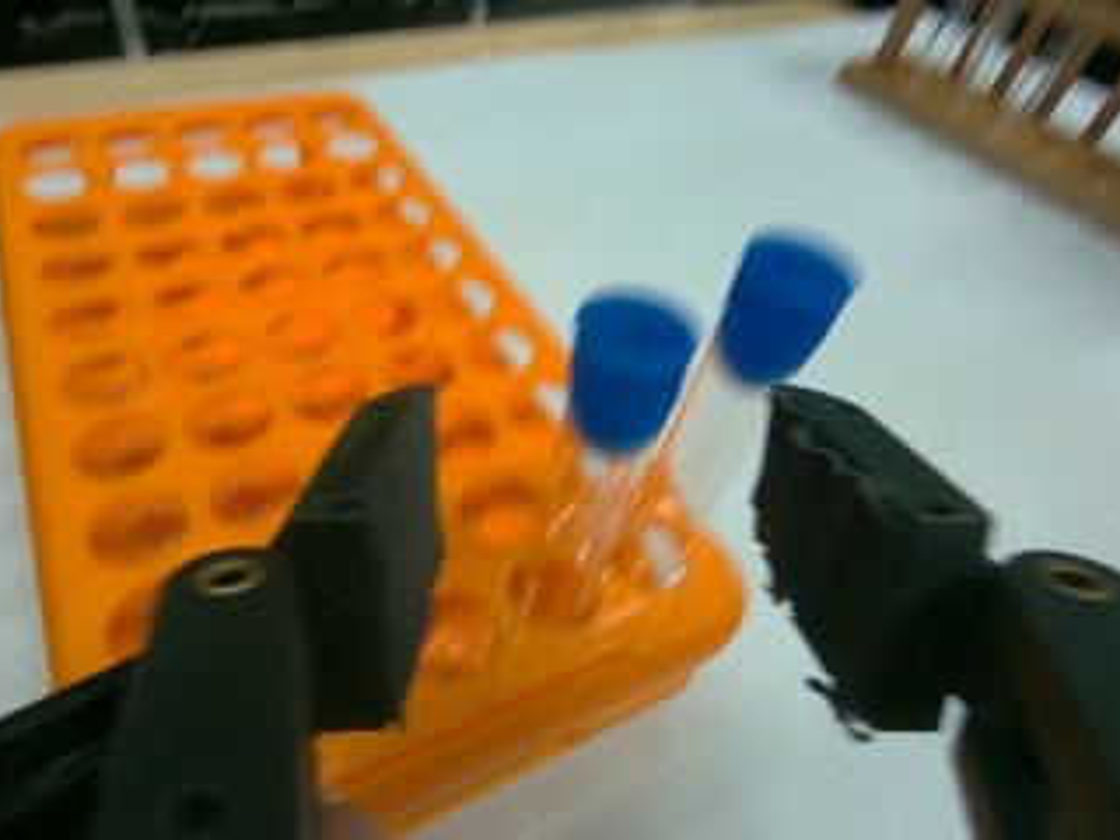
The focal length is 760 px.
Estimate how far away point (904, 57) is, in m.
0.487
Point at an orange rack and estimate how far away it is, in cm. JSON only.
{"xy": [250, 278], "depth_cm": 20.6}
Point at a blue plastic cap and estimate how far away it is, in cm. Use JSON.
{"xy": [631, 334], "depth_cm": 9.9}
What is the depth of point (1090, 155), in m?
0.419
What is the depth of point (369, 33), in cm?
199.0
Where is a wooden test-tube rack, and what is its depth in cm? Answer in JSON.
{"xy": [950, 89], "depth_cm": 46.2}
